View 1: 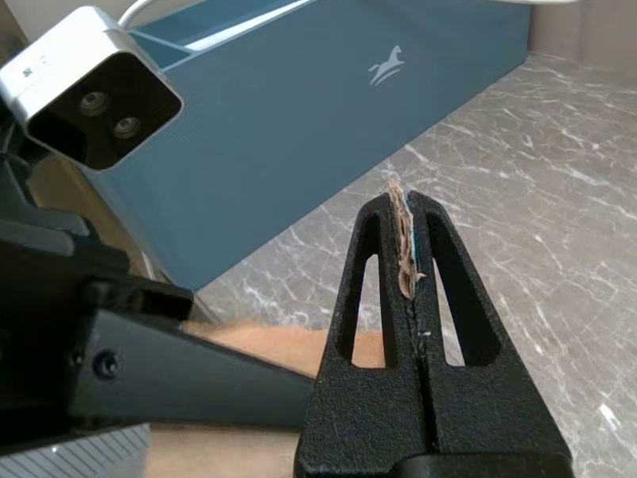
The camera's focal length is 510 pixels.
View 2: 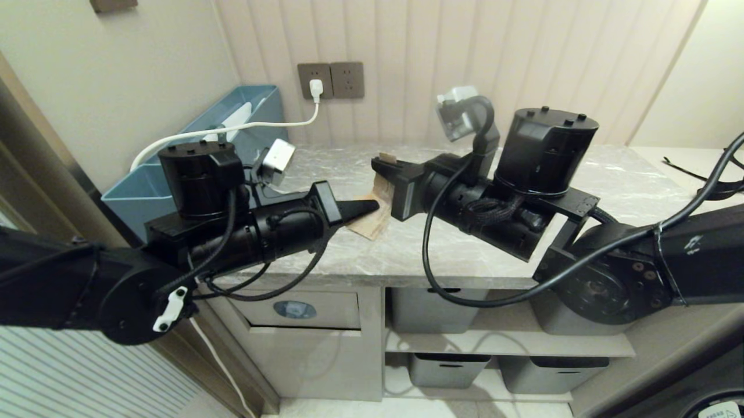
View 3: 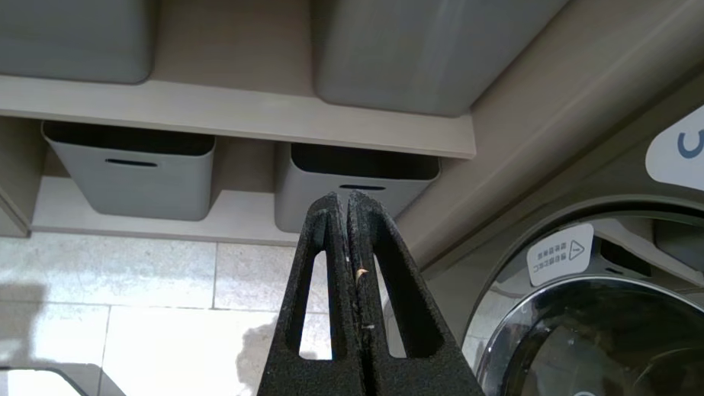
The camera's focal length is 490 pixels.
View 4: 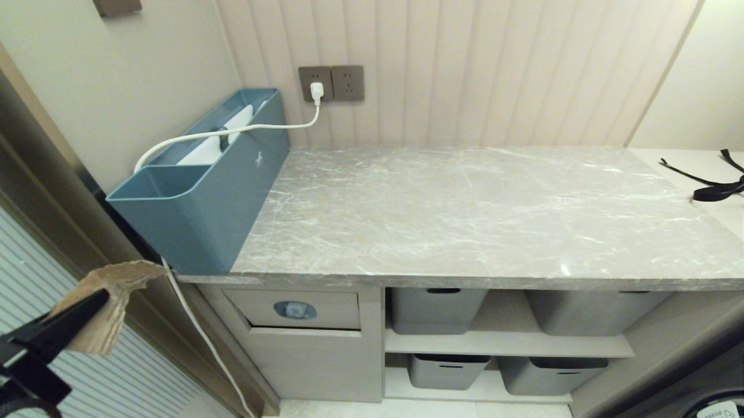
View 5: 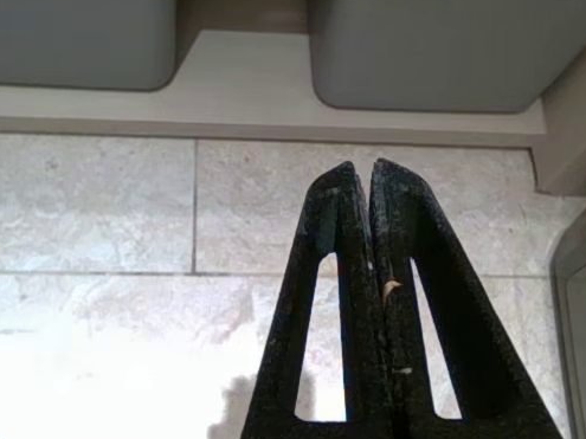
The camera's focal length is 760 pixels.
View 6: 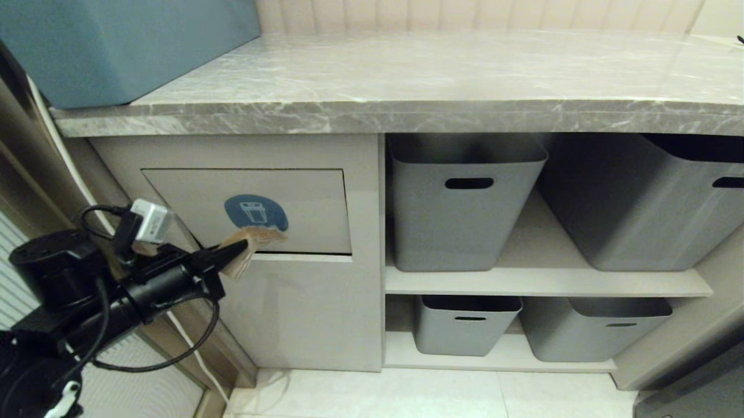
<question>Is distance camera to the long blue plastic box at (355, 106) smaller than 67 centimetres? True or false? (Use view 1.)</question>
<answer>true</answer>
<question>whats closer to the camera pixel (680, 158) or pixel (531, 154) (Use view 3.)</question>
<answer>Between pixel (680, 158) and pixel (531, 154), the one more in the foreground is pixel (680, 158).</answer>
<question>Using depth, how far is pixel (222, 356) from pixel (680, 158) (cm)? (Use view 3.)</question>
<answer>In the real scene, pixel (222, 356) and pixel (680, 158) are separated by 81.2 centimetres, point to point.</answer>
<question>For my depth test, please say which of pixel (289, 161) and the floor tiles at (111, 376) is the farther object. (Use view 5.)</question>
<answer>Of pixel (289, 161) and the floor tiles at (111, 376), the more distant from the viewpoint is pixel (289, 161).</answer>
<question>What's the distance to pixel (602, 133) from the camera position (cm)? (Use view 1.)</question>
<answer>The photo places pixel (602, 133) at a depth of 47.8 centimetres.</answer>
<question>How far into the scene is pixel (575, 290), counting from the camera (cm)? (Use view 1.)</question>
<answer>From the lens, pixel (575, 290) is about 35.4 centimetres away.</answer>
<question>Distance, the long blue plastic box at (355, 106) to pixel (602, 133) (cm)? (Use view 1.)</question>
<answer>The long blue plastic box at (355, 106) and pixel (602, 133) are 24.0 centimetres apart.</answer>
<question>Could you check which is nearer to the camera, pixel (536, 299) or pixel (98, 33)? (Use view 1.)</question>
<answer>Depth-wise, of pixel (536, 299) and pixel (98, 33), the nearer is pixel (98, 33).</answer>
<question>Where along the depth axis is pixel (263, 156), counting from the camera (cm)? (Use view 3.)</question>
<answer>By my estimate, pixel (263, 156) is 111.9 centimetres from the camera.</answer>
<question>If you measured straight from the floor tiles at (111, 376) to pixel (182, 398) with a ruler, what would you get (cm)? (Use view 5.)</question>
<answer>A string stretched from the floor tiles at (111, 376) to pixel (182, 398) would measure 6.7 centimetres.</answer>
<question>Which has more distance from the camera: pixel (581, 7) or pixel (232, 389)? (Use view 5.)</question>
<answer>When pixel (232, 389) and pixel (581, 7) are compared by camera distance, the farther is pixel (232, 389).</answer>
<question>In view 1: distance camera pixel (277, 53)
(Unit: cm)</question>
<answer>Pixel (277, 53) is at a depth of 38.9 centimetres.</answer>
